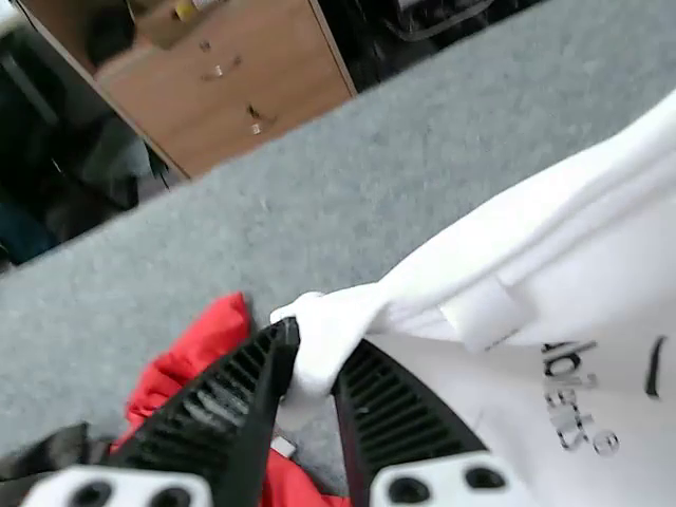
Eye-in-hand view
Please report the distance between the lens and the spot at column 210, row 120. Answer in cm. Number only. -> 133.5
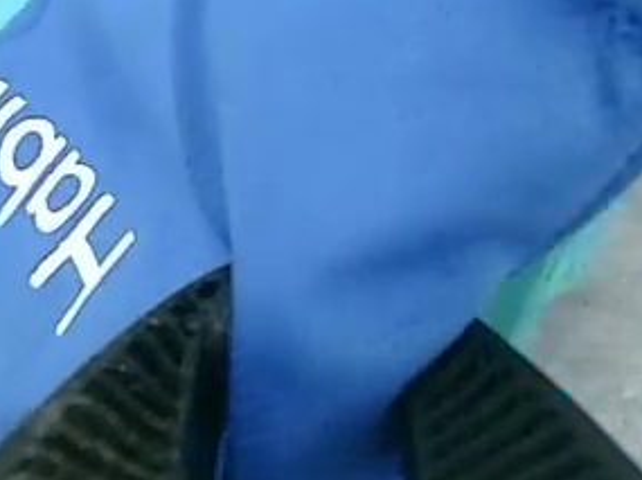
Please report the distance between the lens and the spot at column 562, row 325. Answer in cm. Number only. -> 32.4
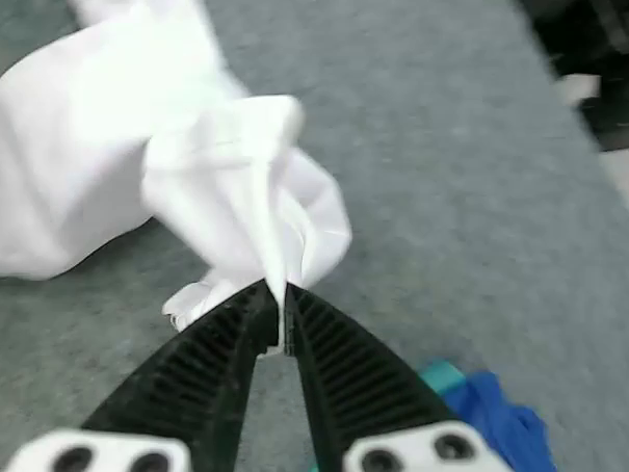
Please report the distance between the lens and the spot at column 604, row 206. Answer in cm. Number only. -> 45.2
